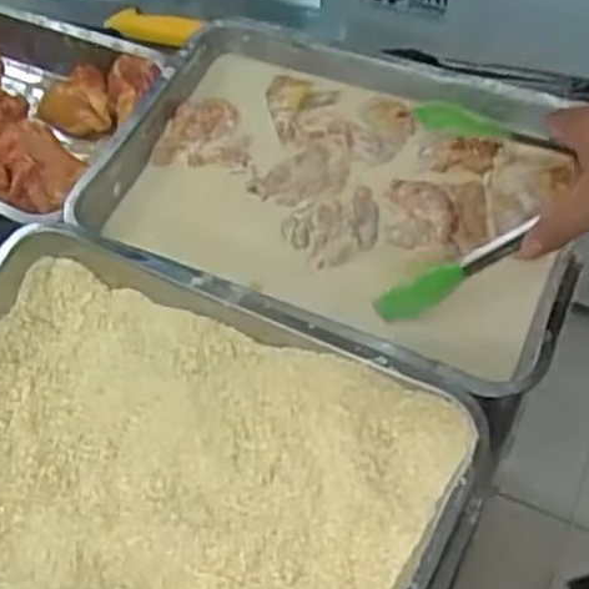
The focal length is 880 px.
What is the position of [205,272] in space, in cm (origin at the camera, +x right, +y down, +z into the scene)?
(-6.8, -1.6, 66.2)

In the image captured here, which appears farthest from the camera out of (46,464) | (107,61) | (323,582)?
(107,61)

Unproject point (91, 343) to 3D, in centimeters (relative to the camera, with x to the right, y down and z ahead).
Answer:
(-15.5, 3.8, 66.1)

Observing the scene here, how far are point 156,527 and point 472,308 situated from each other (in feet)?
0.916

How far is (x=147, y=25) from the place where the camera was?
85.7cm

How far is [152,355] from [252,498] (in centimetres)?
12.9

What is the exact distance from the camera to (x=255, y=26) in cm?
80.1

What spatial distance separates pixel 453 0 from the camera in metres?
1.263

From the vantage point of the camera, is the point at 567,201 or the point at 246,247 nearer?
the point at 567,201

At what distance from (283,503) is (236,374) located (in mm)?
97

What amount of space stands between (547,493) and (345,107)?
3.695ft

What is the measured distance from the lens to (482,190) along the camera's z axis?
741 millimetres

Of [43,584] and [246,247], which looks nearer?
[43,584]

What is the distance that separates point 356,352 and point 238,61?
0.334m

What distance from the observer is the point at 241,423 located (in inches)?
24.16

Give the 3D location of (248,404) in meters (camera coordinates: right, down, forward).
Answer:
(-0.033, 0.077, 0.617)

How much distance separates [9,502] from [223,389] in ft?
0.548

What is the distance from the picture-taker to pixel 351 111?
781mm

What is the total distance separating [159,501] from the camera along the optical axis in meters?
0.589

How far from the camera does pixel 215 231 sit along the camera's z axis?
70.9 cm

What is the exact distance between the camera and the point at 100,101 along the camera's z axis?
788 millimetres

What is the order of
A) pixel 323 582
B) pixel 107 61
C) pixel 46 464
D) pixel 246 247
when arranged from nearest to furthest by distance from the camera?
1. pixel 323 582
2. pixel 46 464
3. pixel 246 247
4. pixel 107 61

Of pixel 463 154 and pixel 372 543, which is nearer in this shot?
pixel 372 543
